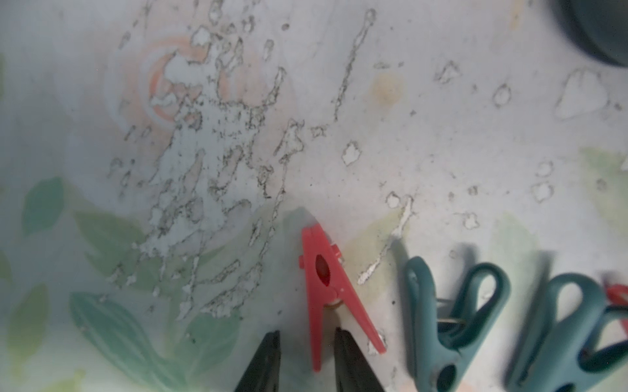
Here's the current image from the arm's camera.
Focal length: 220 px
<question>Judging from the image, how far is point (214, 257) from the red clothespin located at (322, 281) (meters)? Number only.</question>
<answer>0.046</answer>
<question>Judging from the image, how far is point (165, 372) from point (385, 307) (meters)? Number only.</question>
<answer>0.100</answer>
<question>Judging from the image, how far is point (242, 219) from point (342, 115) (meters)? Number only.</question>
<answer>0.057</answer>
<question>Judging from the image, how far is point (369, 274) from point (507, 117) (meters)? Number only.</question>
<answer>0.081</answer>
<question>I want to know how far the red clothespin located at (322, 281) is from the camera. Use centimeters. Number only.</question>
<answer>8.8</answer>
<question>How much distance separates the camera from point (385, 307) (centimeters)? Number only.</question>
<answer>9.4</answer>
